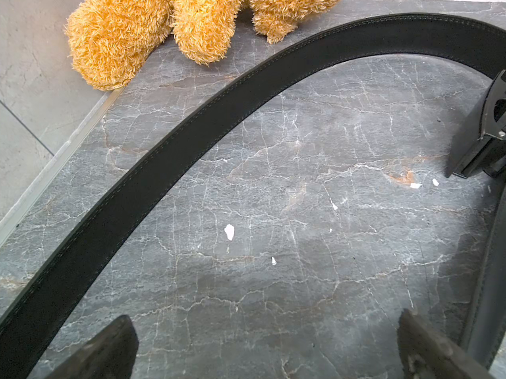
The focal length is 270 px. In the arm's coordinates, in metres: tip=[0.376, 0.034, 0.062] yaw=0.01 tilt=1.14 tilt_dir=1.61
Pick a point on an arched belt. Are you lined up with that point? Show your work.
Arched belt: pixel (175, 155)
Going straight down, the gripper lands at: (273, 361)
Error right in the picture ≈ -0.071 m
Error up in the picture ≈ 0.121 m
Picture right, in the arm's axes = (cos(yaw), sin(yaw)) = (cos(0.01), sin(0.01)) = (1.000, 0.010)
Picture up, in the arm's axes = (-sin(yaw), cos(yaw)) = (-0.010, 1.000)
Move = error right × picture right + error up × picture up = -0.071 × (1.000, 0.010) + 0.121 × (-0.010, 1.000) = (-0.072, 0.120) m
Goal = tip + move = (0.376, 0.034) + (-0.072, 0.120) = (0.304, 0.154) m
Length of the move = √((-0.072)² + 0.120²) = 0.140 m
Lined up (within 0.02 m)? 0.140 ≥ 0.02, so no
